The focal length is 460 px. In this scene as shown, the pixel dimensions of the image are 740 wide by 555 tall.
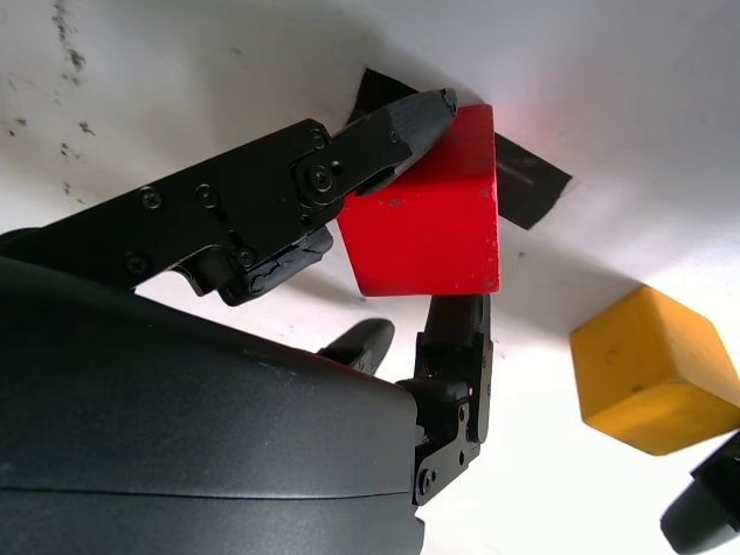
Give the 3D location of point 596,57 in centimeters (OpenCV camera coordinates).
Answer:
(7.1, -6.9, 14.1)

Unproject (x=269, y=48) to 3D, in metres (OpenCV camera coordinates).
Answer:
(-0.035, -0.081, 0.161)

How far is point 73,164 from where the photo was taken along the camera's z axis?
0.21 metres

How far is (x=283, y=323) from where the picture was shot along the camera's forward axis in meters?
0.26

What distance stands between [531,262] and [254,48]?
139 mm

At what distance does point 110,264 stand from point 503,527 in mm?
405

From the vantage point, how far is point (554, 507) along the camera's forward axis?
344 mm

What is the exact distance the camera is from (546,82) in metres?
0.15

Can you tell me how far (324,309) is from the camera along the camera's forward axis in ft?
0.81

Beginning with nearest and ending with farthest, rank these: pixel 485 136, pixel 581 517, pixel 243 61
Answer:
1. pixel 485 136
2. pixel 243 61
3. pixel 581 517

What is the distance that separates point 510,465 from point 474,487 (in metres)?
0.04

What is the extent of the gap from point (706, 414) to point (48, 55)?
0.929ft

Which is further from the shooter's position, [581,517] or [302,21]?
[581,517]

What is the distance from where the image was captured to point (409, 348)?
0.846ft

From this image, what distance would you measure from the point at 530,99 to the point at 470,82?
0.02m

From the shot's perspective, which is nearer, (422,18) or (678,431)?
(422,18)

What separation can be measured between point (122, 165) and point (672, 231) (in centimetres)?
23.3

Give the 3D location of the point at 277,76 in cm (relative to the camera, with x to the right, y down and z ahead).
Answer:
(-3.4, -7.3, 16.8)

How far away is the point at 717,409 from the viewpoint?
0.542ft

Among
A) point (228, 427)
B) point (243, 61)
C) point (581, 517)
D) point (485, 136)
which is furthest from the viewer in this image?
point (581, 517)

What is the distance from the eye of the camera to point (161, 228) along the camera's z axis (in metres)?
0.08

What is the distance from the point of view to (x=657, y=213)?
0.17m

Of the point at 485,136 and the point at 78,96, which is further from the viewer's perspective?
the point at 78,96
